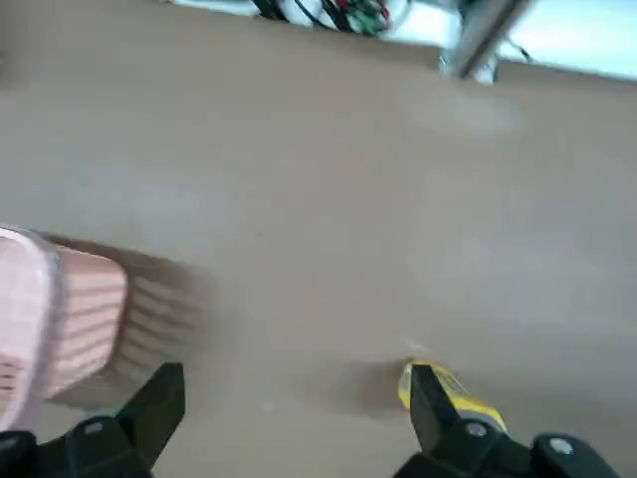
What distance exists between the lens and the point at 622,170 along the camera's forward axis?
1.658 feet

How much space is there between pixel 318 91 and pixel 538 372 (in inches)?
18.56

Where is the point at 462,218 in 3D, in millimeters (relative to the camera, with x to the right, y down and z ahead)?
(187, -34, 508)

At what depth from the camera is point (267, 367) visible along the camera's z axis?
0.503 m

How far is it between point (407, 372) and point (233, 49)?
0.494m

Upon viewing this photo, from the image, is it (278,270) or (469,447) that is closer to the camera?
(469,447)

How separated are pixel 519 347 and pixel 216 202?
0.440 meters

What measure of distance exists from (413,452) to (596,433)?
232 millimetres

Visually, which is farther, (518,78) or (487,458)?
(518,78)

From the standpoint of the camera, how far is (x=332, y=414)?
19.54 inches

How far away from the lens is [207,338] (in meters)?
0.507

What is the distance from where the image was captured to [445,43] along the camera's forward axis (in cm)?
52.6

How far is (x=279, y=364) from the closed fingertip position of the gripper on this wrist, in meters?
0.366

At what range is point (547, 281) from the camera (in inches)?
19.64

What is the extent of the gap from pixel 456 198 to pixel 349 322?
215 mm

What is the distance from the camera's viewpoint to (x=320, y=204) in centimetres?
51.6

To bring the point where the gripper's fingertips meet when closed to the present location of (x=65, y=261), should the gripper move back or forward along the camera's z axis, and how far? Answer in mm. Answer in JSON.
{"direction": "forward", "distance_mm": 199}

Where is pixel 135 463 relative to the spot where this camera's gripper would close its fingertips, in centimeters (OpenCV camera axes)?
(-2.9, -0.7, -7.9)

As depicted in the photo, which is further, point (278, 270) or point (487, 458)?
point (278, 270)

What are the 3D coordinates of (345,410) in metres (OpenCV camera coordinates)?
(0.033, 0.214, 0.496)

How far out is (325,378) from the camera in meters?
0.500

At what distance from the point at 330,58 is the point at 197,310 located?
1.269ft

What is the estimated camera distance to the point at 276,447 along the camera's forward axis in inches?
19.52

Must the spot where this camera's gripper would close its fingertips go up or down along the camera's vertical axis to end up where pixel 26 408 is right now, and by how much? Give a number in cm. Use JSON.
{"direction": "down", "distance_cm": 9.1}

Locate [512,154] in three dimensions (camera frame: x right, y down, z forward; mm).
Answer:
(255, -119, 511)
